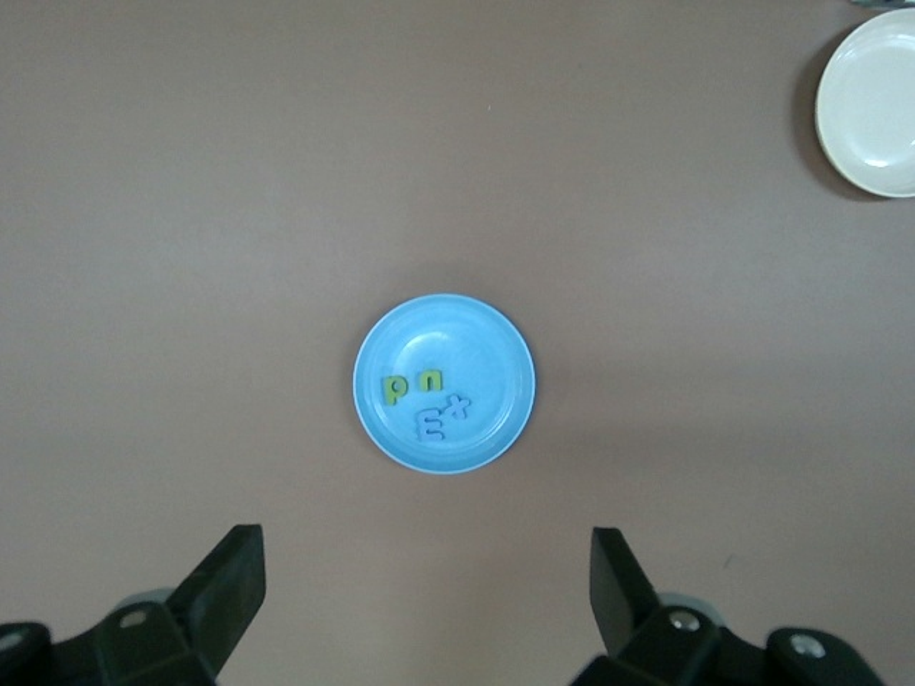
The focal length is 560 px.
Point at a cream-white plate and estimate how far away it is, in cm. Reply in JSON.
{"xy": [865, 96], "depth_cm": 62.5}
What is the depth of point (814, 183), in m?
0.634
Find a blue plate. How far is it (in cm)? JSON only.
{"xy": [443, 378], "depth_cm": 63.0}
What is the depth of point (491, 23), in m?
0.607
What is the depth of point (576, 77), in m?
0.615
